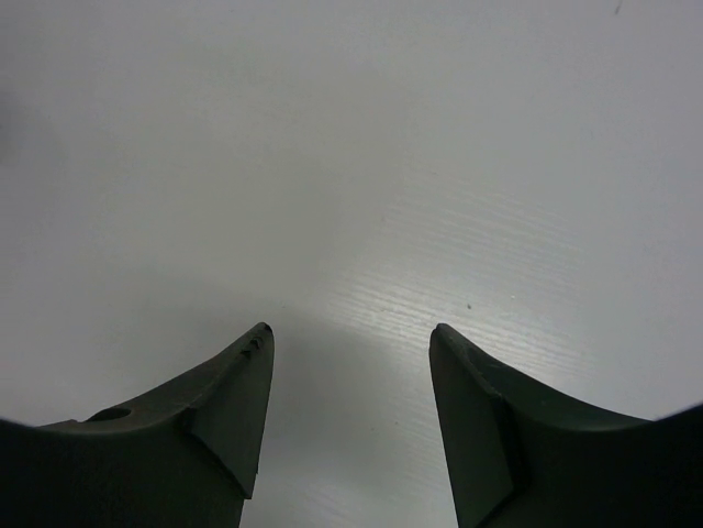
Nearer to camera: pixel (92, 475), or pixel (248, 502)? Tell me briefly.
In the depth comparison of pixel (92, 475) and pixel (248, 502), the closer one is pixel (92, 475).

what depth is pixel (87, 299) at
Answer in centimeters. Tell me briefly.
From where the picture was taken, pixel (87, 299) is about 27.2 centimeters away.

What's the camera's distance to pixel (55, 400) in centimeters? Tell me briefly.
The depth of pixel (55, 400) is 26.3 centimeters.

